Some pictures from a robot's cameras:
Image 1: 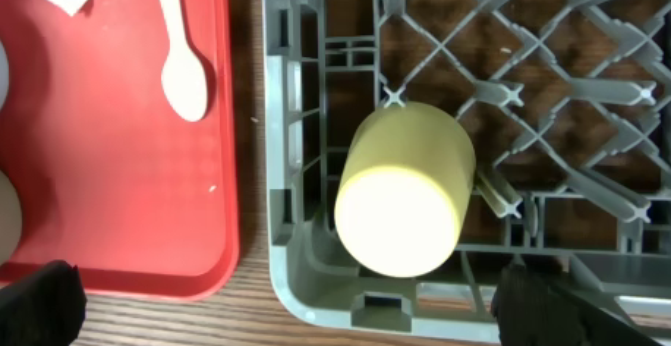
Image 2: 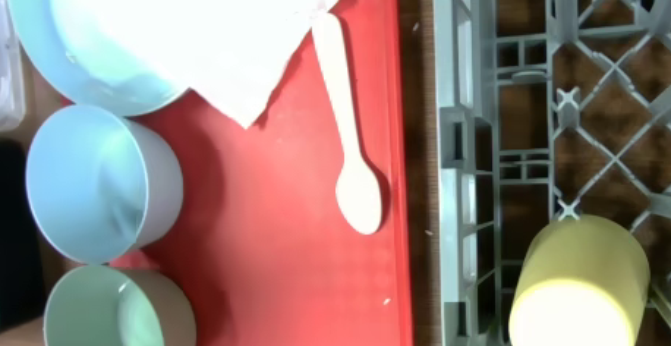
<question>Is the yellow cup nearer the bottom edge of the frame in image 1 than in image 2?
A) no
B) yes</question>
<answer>A</answer>
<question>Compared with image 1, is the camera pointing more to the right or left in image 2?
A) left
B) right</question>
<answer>A</answer>
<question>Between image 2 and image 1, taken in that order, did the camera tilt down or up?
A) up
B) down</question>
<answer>B</answer>
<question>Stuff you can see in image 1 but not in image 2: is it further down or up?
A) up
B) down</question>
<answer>B</answer>
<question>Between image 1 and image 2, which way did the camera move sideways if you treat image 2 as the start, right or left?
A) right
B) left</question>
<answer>A</answer>
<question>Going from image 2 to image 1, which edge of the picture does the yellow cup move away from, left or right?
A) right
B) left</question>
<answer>A</answer>
